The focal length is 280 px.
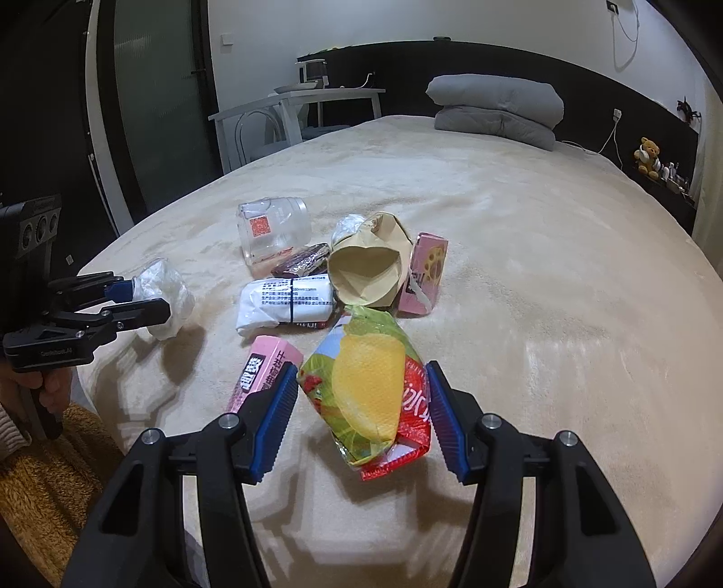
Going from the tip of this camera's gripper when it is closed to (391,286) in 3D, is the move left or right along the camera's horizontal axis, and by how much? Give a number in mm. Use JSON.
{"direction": "right", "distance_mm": 22}

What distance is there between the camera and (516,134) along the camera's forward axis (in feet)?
3.18

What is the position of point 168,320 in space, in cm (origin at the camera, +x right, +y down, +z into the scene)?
(-13.7, 1.5, 16.6)

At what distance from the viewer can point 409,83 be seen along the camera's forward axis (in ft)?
4.56

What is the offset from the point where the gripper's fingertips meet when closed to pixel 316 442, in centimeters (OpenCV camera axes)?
(-2.7, 5.2, 2.7)

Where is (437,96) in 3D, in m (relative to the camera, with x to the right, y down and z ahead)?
(0.392, -1.004, 1.058)

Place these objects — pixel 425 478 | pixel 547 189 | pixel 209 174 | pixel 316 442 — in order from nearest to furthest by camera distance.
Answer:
1. pixel 425 478
2. pixel 316 442
3. pixel 547 189
4. pixel 209 174

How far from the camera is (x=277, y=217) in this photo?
267 millimetres

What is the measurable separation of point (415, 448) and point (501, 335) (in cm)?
13.7

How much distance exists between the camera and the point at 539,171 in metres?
0.56

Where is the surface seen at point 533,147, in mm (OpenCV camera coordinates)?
(747, -650, 871)

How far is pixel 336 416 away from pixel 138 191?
1.53m

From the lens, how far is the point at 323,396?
0.10 m

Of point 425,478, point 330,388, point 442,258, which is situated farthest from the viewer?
point 442,258

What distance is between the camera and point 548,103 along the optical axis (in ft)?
2.63

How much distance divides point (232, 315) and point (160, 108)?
150.0 centimetres

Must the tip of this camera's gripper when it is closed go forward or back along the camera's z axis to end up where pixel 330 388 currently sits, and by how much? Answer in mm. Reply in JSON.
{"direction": "back", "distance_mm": 25}

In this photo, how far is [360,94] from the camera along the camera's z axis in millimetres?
1338

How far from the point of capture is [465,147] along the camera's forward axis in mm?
727

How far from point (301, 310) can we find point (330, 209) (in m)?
0.21

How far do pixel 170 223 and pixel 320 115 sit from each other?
1837mm

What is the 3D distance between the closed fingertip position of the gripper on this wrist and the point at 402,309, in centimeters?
9.6

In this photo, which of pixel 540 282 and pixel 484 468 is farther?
pixel 540 282

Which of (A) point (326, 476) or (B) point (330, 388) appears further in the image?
(A) point (326, 476)

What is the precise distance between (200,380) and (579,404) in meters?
0.29

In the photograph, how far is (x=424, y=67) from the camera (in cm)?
127.1

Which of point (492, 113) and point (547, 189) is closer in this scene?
point (547, 189)
